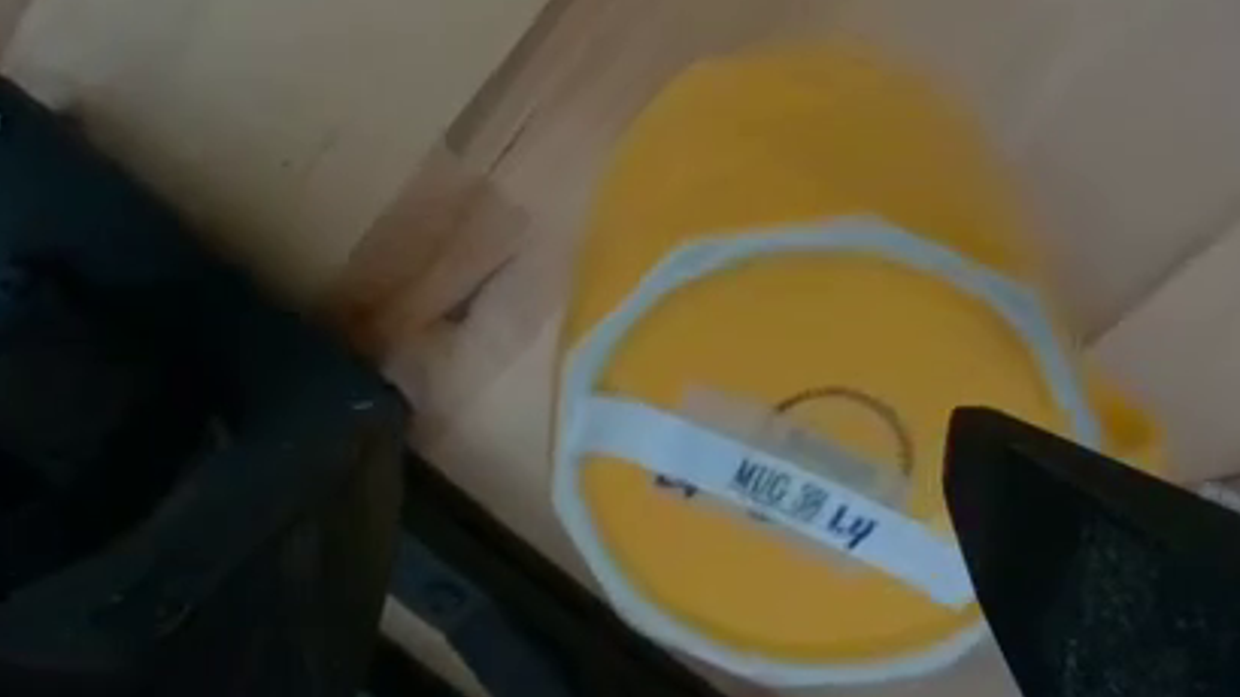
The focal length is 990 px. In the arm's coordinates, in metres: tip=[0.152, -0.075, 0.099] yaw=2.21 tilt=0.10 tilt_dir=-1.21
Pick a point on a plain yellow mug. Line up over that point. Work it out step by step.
Plain yellow mug: pixel (789, 443)
Going straight down, the gripper lands at: (692, 385)
Offset right in the image ≈ 0.013 m
Offset up in the image ≈ -0.008 m
Image right, in the arm's axes = (cos(yaw), sin(yaw)) = (cos(2.21), sin(2.21)) = (-0.597, 0.803)
Image up, in the arm's axes = (-sin(yaw), cos(yaw)) = (-0.803, -0.597)
Move = offset right · image right + offset up · image up = 0.013 · (-0.597, 0.803) + (-0.008) · (-0.803, -0.597) = (-0.001, 0.015) m
New position = tip + move = (0.152, -0.075) + (-0.001, 0.015) = (0.151, -0.060) m
Distance to move = √((-0.001)² + 0.015²) = 0.015 m
Lined up before the move (within 0.02 m)? 0.015 < 0.02, so yes
